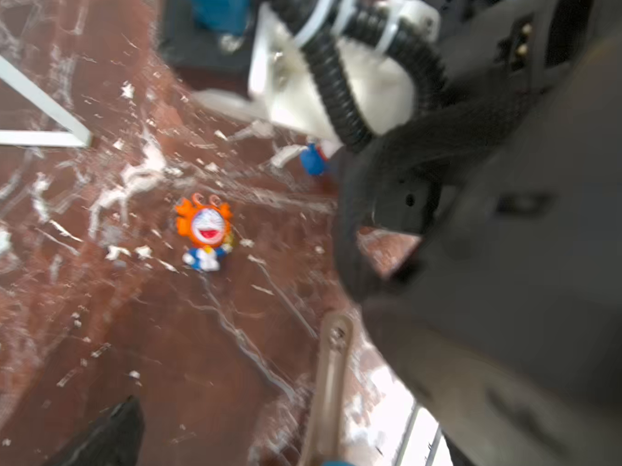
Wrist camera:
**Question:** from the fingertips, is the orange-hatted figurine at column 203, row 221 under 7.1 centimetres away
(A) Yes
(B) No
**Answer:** (B) No

